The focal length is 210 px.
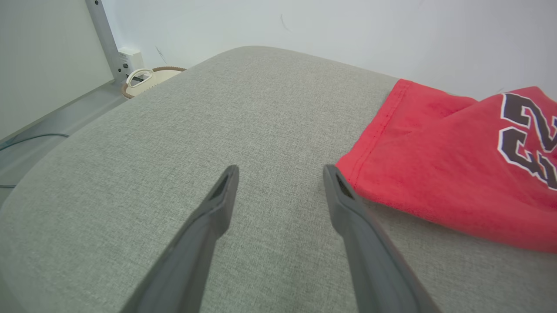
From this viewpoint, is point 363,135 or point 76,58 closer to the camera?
point 363,135

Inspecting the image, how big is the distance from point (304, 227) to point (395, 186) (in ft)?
0.24

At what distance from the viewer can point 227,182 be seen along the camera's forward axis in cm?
9.3

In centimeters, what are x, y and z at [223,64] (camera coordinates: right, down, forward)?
(-8.2, -13.9, 33.7)

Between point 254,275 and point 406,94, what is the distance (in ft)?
0.87

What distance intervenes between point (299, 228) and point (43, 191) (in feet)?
0.69

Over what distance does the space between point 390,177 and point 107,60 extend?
2.880ft

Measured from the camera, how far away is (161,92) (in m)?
0.27

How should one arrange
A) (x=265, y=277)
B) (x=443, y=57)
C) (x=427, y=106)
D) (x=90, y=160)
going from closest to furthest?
(x=265, y=277) < (x=90, y=160) < (x=427, y=106) < (x=443, y=57)

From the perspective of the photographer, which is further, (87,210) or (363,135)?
(363,135)

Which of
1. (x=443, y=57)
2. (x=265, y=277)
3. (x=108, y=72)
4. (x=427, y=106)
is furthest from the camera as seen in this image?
(x=108, y=72)

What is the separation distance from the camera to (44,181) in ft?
0.57

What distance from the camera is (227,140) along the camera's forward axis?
20.3cm

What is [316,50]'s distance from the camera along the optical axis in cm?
56.2

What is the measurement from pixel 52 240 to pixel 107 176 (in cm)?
5.6

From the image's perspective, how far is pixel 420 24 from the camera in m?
0.45

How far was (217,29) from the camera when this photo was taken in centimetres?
61.6

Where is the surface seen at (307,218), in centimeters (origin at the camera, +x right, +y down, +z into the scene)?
(2.3, 4.9, 15.7)

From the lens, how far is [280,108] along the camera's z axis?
241mm

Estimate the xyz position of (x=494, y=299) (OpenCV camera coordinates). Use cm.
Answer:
(14.3, 9.6, 12.5)

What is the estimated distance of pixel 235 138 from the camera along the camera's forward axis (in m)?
0.20

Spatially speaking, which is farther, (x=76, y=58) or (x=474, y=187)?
(x=76, y=58)

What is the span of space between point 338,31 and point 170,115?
1.548 feet
